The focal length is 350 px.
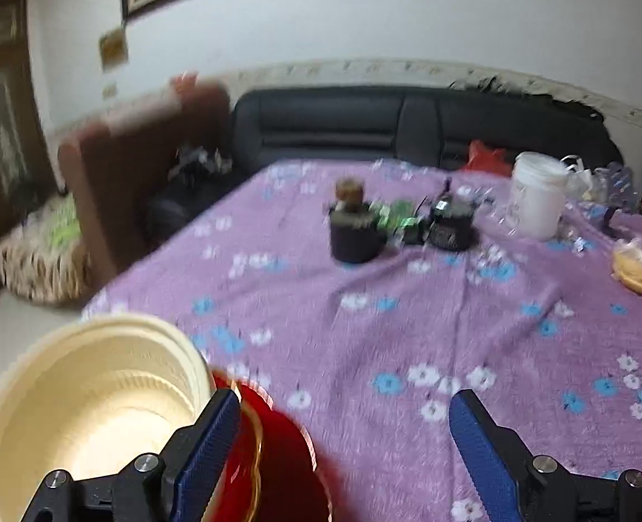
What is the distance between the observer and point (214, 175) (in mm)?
1444

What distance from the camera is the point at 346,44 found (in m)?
1.450

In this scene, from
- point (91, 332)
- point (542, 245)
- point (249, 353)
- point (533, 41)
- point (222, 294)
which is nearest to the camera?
point (91, 332)

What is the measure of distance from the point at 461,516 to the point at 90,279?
165.2cm

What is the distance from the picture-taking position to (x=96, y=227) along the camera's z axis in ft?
3.758

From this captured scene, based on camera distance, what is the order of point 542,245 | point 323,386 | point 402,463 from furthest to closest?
point 542,245 > point 323,386 > point 402,463

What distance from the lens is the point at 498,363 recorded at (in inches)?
10.23

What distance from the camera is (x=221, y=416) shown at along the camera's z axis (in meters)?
0.095

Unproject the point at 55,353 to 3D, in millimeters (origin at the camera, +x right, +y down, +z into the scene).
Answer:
(-153, 46, 147)

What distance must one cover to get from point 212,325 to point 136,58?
2.320 meters

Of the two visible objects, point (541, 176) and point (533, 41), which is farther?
point (533, 41)

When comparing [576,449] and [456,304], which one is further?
[456,304]

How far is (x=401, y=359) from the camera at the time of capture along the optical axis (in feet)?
0.911

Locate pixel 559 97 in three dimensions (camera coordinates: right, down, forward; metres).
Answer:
(1.116, -0.833, 1.225)

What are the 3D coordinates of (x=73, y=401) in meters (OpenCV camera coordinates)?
(-0.148, 0.076, 0.150)

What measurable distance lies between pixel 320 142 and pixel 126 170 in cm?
83.7

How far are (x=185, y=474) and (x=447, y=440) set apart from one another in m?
0.204

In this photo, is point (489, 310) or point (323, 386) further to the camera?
point (489, 310)

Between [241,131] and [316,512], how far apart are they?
165.5 cm

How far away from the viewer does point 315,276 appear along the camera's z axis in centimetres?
38.1

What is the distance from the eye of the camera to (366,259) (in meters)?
0.397

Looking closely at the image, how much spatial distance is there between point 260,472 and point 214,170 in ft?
4.870

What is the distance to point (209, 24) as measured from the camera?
5.076ft
